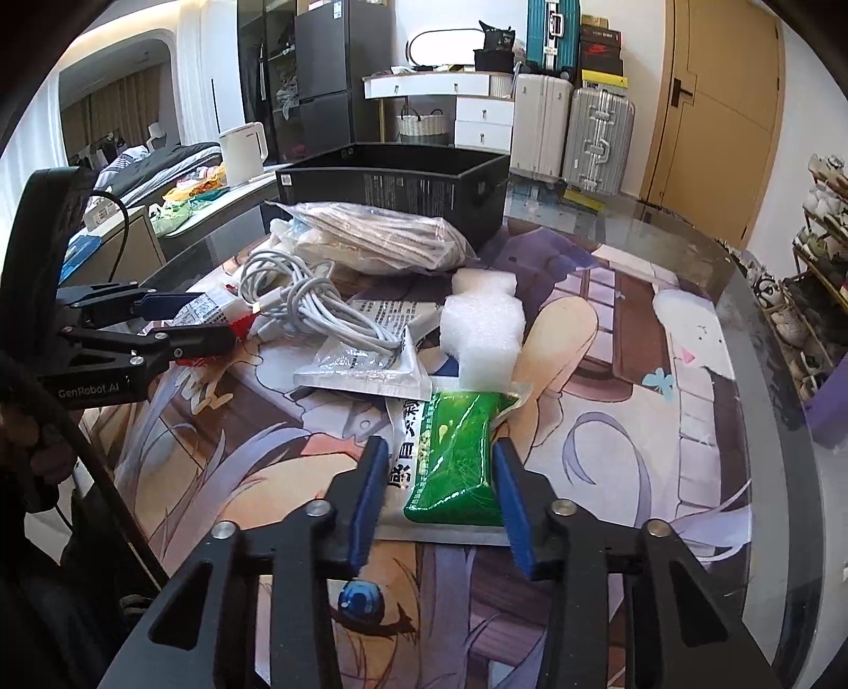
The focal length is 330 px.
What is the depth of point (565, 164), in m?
1.467
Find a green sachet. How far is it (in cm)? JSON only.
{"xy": [451, 491], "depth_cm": 10.9}
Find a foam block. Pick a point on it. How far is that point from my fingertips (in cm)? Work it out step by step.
Where the fingertips would meet: at (442, 457), depth ≈ 12.9 cm
Foam block: at (466, 278), depth ≈ 17.3 cm
Ahead = object depth - fingertip depth = 17.3 - 12.9 = 4.4 cm
Right of the fingertips ≈ 1.3 cm
Down from the fingertips ≈ -8.5 cm
Distance = sqrt(ahead^2 + right^2 + down^2) = sqrt(4.4^2 + 1.3^2 + (-8.5)^2) = 9.7 cm
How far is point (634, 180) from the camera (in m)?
1.675
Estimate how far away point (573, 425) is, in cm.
14.8
